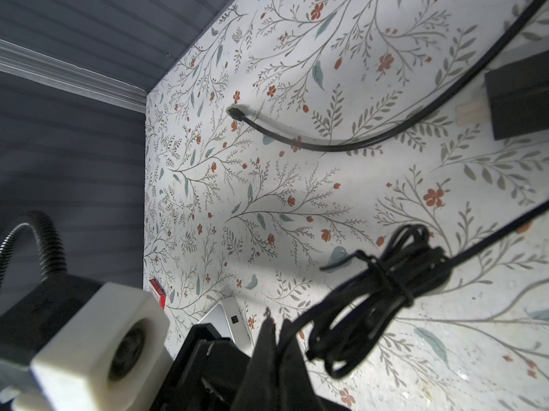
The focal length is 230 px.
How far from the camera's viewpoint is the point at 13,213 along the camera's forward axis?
49.3 cm

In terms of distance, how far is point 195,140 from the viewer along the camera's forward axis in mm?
424

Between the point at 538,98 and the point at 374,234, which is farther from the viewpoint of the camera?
the point at 374,234

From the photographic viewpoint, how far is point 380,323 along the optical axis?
0.332 feet

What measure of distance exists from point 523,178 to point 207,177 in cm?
36.8

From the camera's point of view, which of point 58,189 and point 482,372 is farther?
point 58,189

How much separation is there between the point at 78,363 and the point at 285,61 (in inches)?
11.68

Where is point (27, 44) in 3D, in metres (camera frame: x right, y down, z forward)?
(-0.511, -0.315, 0.480)

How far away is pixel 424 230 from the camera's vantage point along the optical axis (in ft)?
0.544

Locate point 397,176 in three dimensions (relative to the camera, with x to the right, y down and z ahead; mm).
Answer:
(100, -22, 186)

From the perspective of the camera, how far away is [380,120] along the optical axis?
0.195 m

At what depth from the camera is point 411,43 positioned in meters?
0.180

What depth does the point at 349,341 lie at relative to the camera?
0.336 feet

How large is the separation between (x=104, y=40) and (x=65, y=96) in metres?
0.193

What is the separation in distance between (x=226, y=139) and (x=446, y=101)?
0.911 feet

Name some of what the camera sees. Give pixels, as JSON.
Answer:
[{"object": "tied coil", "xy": [388, 277]}]

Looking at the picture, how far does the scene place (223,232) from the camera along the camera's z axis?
1.167 ft

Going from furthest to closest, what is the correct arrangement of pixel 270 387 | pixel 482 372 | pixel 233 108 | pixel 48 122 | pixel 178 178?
pixel 48 122
pixel 178 178
pixel 233 108
pixel 482 372
pixel 270 387
